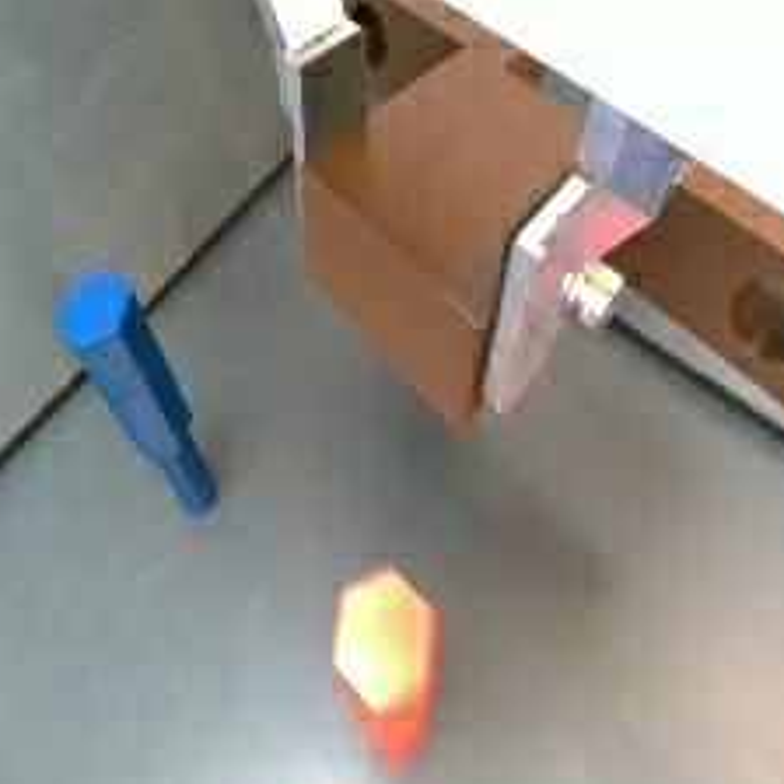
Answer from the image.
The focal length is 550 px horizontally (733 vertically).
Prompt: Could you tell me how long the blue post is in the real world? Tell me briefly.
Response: 97 millimetres end to end.

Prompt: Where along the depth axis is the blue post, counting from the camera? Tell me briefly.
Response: Maybe 158 millimetres.

